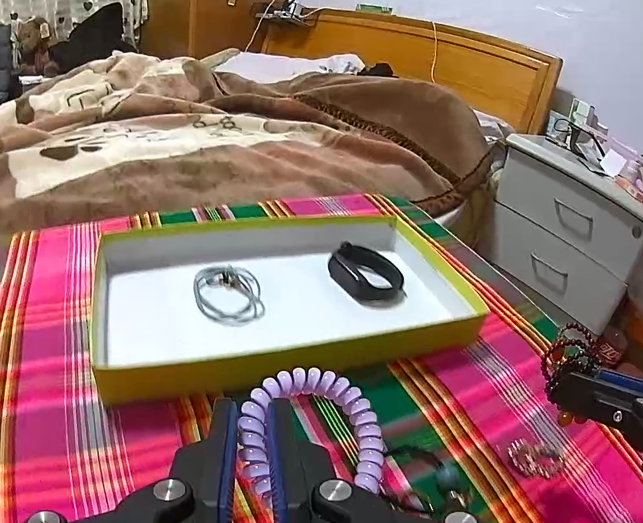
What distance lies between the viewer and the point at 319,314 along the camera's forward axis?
30.7 centimetres

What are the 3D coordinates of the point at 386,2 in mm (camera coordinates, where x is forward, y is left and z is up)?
(1469, -319, 1095)

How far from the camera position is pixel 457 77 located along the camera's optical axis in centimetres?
127.2

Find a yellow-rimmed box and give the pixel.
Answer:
[286, 365]

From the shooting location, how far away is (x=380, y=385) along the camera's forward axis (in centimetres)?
25.8

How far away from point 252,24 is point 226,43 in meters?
0.183

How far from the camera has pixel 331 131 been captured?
952mm

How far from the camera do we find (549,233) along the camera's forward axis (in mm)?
838

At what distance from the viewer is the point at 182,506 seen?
0.065 meters

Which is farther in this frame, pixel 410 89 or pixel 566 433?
pixel 410 89

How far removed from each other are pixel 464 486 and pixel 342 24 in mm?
1822

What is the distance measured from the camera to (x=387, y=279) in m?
0.358

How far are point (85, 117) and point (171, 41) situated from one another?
1279 mm

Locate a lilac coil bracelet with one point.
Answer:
(313, 425)

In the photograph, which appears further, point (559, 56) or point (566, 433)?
point (559, 56)

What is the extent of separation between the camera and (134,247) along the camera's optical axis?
31.1cm

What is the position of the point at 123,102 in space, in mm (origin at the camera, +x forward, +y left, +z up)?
(935, 505, 439)

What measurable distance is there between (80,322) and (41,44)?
7.676ft

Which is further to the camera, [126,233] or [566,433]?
[126,233]
